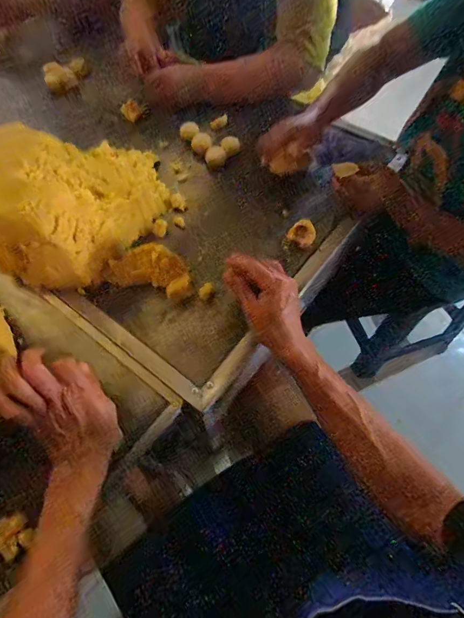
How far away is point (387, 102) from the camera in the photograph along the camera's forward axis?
64.8cm

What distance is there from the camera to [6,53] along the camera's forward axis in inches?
35.38

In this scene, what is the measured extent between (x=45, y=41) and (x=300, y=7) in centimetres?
68.4

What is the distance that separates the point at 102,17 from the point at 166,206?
705 mm

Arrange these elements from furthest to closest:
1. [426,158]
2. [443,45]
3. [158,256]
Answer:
[426,158] > [443,45] > [158,256]

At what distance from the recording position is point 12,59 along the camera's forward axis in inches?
35.86

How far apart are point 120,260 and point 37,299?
13.8 cm

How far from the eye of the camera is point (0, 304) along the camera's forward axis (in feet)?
1.725

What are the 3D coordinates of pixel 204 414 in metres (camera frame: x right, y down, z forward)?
(-0.035, 0.134, 0.455)

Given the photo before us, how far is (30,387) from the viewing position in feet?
1.281

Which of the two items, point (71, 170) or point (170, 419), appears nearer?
point (170, 419)

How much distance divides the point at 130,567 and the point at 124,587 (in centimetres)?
1.6

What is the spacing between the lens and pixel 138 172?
61.1cm

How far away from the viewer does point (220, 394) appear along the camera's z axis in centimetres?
46.3

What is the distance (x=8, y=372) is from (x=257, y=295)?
12.00 inches

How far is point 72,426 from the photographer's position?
395mm

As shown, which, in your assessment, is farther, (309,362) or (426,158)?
(426,158)

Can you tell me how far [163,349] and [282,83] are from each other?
1.778ft

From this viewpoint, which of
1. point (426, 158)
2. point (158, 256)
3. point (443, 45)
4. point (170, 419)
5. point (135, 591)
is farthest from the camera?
point (426, 158)

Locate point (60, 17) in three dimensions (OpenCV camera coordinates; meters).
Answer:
(-0.447, -0.760, 0.926)

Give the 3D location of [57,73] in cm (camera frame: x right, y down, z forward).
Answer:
(-38.0, -51.2, 77.1)

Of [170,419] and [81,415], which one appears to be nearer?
[81,415]

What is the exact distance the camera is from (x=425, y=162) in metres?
0.690
